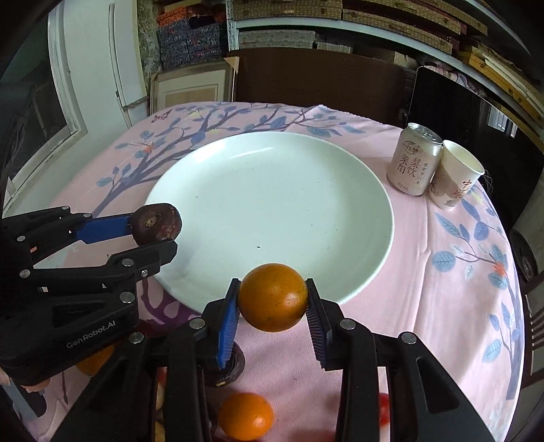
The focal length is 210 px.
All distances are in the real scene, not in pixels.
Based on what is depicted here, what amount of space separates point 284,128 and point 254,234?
0.244 meters

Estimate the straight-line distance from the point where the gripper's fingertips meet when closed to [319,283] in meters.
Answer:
0.051

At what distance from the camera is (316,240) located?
198 millimetres

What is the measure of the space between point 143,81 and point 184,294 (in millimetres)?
1550

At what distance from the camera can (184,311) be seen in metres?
0.159

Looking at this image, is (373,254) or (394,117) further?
(394,117)

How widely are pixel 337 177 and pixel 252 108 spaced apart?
0.981 ft

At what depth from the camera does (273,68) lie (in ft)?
2.631

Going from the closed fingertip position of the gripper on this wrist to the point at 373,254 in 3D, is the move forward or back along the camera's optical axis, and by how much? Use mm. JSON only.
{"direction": "forward", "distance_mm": 30}

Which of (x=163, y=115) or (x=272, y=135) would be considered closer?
(x=272, y=135)

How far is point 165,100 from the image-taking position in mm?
1002

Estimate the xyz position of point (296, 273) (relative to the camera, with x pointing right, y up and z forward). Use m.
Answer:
(0.012, -0.022, 0.110)

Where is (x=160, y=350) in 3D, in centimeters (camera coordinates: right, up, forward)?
(-4.2, -4.4, 6.1)

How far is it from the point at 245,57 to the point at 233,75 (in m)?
0.128

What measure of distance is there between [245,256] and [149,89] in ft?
4.987

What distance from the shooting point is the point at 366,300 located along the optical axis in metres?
0.163

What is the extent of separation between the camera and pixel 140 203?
9.52 inches

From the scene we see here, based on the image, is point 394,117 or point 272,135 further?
point 394,117

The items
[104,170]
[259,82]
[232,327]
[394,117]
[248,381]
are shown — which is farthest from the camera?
[259,82]

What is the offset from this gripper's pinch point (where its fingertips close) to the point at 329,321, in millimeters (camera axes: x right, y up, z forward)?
(22, 0, -51)

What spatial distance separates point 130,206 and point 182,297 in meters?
0.190

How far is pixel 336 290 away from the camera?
0.474 feet

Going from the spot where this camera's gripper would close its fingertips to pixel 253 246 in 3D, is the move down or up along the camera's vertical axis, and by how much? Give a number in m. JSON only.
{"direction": "up", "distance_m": 0.023}

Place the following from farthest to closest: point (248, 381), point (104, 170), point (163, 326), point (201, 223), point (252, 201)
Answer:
1. point (104, 170)
2. point (252, 201)
3. point (201, 223)
4. point (163, 326)
5. point (248, 381)

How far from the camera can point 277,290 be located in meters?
0.099

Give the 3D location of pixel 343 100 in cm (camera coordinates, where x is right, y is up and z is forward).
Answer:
(33.1, 61.8, 80.4)

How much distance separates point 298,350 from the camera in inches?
5.56
